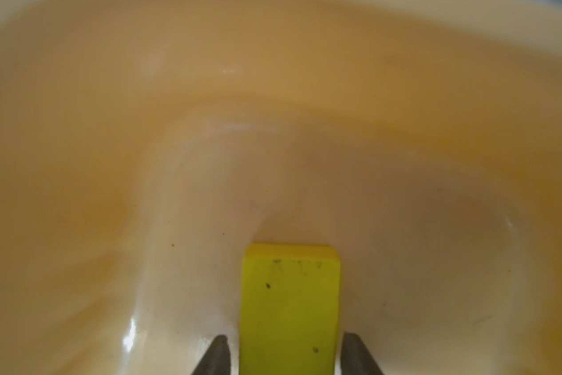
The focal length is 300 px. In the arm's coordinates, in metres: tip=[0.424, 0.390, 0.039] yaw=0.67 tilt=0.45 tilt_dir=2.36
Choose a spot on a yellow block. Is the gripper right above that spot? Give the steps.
Yellow block: pixel (290, 274)
Spot straight below the gripper: (289, 342)
Error right in the image ≈ 0.000 m
Error up in the image ≈ 0.021 m
Image right, in the arm's axes = (cos(yaw), sin(yaw)) = (cos(0.67), sin(0.67)) = (0.784, 0.621)
Image up, in the arm's axes = (-sin(yaw), cos(yaw)) = (-0.621, 0.784)
Move = error right × image right + error up × image up = 0.000 × (0.784, 0.621) + 0.021 × (-0.621, 0.784) = (-0.013, 0.016) m
Target = tip + move = (0.424, 0.390) + (-0.013, 0.016) = (0.411, 0.406) m
Length of the move = √((-0.013)² + 0.016²) = 0.021 m
Lined up (within 0.02 m)? 0.021 ≥ 0.02, so no
